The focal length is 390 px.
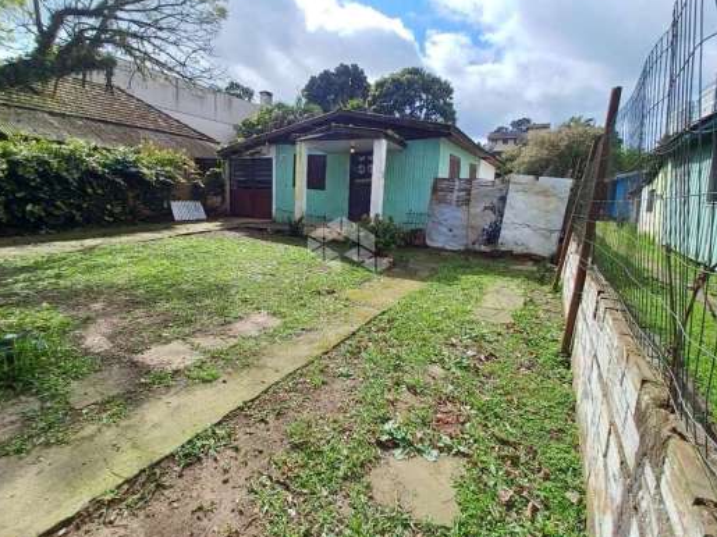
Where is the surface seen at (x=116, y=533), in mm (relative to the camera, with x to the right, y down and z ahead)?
(-1073, 1165, 1780)

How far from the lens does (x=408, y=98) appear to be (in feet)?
98.2

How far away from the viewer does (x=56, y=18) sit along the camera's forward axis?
250 inches

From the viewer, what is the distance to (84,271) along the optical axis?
18.6 ft

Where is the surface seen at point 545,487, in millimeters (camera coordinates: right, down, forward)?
(974, 1140, 2152)

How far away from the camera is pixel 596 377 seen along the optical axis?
2.32 metres

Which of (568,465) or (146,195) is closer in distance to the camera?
(568,465)

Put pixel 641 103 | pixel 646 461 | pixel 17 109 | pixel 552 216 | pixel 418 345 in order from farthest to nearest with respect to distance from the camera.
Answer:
1. pixel 17 109
2. pixel 552 216
3. pixel 418 345
4. pixel 641 103
5. pixel 646 461

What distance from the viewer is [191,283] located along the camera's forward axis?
5.43 meters

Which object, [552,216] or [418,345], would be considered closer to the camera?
[418,345]

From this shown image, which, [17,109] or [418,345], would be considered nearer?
[418,345]

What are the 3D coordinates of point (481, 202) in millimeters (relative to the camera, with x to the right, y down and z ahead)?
(2722, -1500, 8718)

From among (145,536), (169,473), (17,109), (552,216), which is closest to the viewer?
(145,536)

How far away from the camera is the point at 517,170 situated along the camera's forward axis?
72.3 ft

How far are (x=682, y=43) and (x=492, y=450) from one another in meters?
2.23

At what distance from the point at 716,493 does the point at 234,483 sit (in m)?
1.96

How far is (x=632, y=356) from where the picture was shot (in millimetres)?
1714

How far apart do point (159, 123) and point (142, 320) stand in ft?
46.4

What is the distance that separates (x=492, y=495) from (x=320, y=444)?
97cm

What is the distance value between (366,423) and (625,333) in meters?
1.57

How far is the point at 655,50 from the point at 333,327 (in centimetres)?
335

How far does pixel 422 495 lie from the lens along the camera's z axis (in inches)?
83.1

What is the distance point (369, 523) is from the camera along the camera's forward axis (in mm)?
1911
